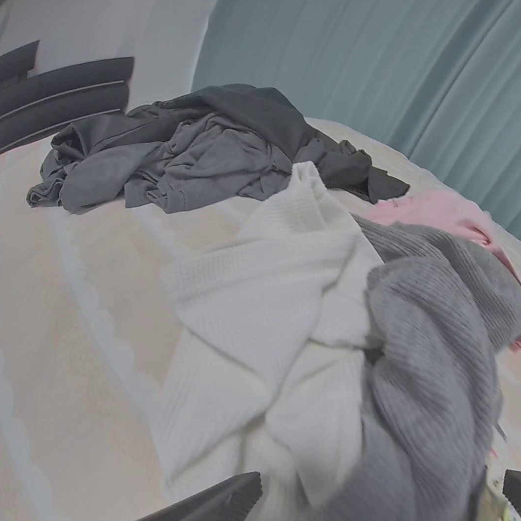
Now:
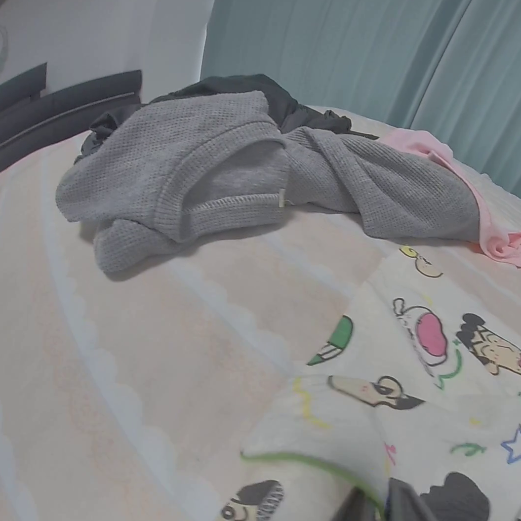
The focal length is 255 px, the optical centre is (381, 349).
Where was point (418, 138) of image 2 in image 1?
[464, 211]
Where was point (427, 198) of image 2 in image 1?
[488, 316]
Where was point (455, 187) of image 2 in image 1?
[514, 299]
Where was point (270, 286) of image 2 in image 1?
hidden
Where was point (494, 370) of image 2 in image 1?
out of view
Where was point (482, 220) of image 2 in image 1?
out of view
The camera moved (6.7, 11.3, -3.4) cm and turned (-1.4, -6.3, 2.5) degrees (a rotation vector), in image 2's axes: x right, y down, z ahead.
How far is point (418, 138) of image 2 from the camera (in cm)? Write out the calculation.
Match in image 1: (464, 211)
Lens distortion: too large to triangulate
Depth ~ 28.3 cm
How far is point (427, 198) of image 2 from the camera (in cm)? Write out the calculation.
Match in image 1: (488, 316)
Lens distortion: too large to triangulate
Depth ~ 23.0 cm
